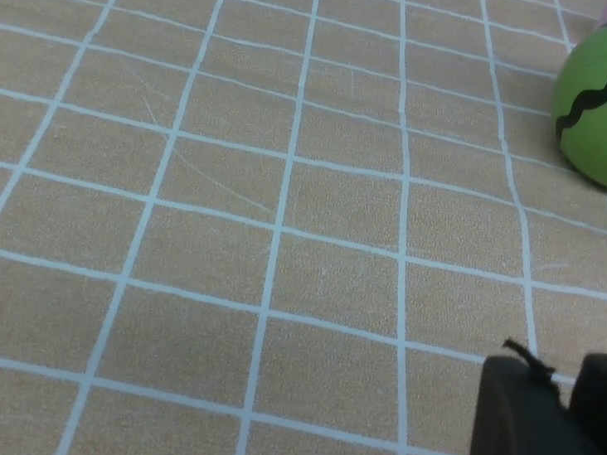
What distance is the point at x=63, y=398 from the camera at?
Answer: Along the camera's viewing axis, the point at x=63, y=398 is 21.0 cm out.
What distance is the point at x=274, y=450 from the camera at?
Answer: Along the camera's viewing axis, the point at x=274, y=450 is 21.7 cm out.
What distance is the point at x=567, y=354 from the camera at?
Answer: Along the camera's viewing axis, the point at x=567, y=354 is 27.0 cm out.
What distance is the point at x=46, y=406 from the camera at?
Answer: Along the camera's viewing axis, the point at x=46, y=406 is 20.7 cm out.
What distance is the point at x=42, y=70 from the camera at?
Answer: Along the camera's viewing axis, the point at x=42, y=70 is 30.3 cm out.
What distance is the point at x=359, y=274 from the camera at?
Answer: Along the camera's viewing axis, the point at x=359, y=274 is 27.0 cm out.
